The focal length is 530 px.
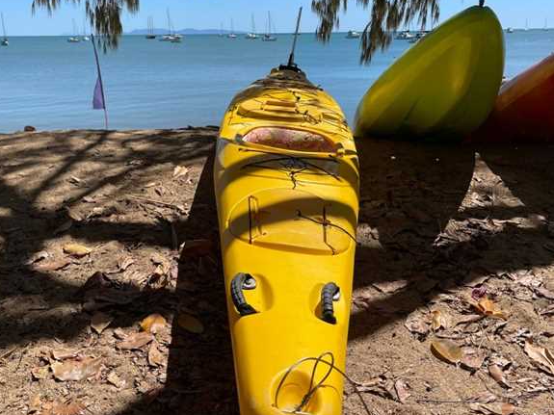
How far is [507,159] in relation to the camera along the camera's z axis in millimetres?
4504

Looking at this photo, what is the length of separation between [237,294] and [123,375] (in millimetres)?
664

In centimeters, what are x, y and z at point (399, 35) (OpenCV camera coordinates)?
(162, -229, 703)

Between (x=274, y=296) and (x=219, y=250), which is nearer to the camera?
(x=274, y=296)

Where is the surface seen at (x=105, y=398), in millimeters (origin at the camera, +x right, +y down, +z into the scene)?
(-655, 729, 2027)

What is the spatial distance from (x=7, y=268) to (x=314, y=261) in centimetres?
174

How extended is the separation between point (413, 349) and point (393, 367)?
17cm

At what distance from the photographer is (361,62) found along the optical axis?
633 cm

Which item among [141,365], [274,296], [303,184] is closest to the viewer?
[274,296]

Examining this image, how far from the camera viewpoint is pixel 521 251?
320 centimetres

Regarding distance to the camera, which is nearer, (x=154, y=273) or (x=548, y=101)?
(x=154, y=273)

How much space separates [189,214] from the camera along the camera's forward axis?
3500mm

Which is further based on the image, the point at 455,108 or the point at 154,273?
the point at 455,108

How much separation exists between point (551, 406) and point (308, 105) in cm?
288

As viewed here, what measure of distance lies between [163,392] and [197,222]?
4.82ft

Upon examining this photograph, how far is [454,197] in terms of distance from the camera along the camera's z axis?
3814mm

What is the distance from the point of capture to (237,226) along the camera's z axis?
233cm

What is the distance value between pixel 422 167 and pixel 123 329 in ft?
9.10

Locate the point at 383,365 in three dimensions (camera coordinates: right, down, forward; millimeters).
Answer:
(454, 672, 2268)

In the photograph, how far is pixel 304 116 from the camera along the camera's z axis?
12.7ft

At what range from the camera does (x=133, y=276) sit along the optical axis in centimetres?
281

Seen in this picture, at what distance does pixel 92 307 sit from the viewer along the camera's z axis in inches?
99.9

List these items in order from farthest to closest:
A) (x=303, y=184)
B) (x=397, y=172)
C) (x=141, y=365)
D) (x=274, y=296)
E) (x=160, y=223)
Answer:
(x=397, y=172)
(x=160, y=223)
(x=303, y=184)
(x=141, y=365)
(x=274, y=296)
